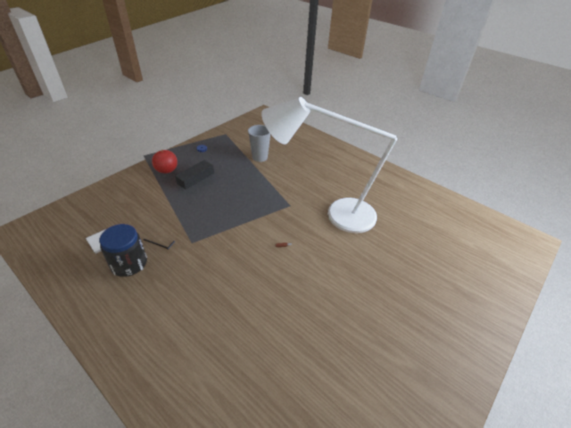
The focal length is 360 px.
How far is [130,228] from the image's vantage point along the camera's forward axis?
0.84 metres

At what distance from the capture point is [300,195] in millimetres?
1109

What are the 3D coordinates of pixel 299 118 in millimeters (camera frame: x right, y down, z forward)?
(32, -219, 821)

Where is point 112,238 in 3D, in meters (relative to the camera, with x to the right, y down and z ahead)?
(-0.391, 0.056, 0.814)

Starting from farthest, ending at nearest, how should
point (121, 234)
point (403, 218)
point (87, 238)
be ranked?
point (403, 218) > point (87, 238) > point (121, 234)

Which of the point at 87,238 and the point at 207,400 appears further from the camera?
the point at 87,238

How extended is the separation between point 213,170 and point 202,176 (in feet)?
0.15

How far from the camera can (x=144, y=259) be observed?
0.88 metres

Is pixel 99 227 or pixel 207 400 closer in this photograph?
pixel 207 400

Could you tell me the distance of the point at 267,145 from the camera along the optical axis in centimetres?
119.6

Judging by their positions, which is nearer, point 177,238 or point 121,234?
point 121,234

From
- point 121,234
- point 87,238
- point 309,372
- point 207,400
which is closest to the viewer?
point 207,400

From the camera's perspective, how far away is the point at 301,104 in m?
0.81

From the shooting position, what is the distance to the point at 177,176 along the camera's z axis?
3.616 ft

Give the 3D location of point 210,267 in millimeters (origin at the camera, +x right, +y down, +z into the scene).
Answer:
(-187, 132, 894)

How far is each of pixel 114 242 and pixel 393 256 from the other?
68.0 cm

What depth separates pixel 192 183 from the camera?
3.664 feet

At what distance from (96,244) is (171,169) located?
334mm

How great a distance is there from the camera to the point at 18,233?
3.125 ft

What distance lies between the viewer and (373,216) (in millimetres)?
1026

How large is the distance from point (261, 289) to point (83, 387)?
0.95 meters

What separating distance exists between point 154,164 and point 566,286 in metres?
1.94

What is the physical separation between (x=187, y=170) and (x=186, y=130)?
1.67m
